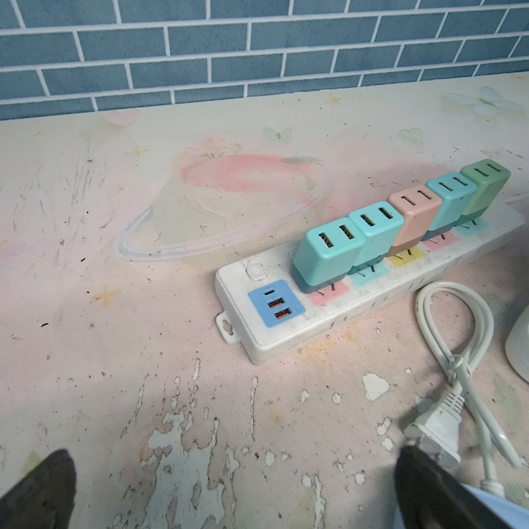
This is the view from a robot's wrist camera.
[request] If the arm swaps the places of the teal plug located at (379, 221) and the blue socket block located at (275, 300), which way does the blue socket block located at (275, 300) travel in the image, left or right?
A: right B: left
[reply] A
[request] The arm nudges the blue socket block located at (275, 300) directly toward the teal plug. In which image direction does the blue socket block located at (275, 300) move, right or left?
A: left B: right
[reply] B
